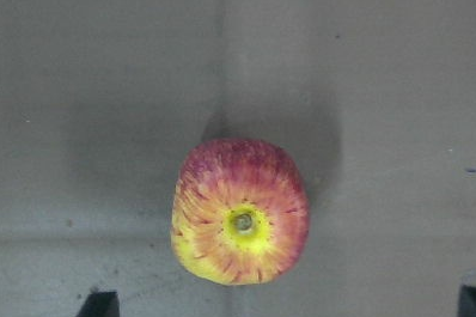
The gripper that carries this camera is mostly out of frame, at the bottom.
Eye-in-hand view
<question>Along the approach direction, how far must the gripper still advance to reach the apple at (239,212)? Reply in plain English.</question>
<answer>Moving straight along its axis, the tool tip reaches the level of the apple at (239,212) after 0.085m.</answer>
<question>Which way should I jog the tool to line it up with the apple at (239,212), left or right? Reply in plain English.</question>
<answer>With the gripper as reference, the apple at (239,212) sits to the left.</answer>
